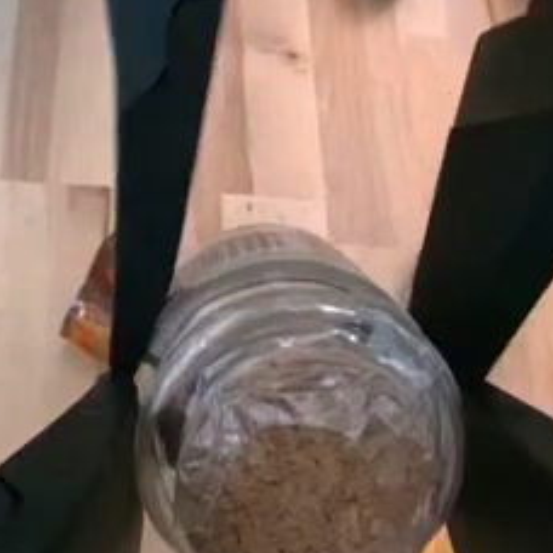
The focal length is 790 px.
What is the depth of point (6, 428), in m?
0.265
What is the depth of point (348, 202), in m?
0.327
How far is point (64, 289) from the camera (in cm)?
29.0
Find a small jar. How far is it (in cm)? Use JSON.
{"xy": [297, 384], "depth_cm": 8.4}
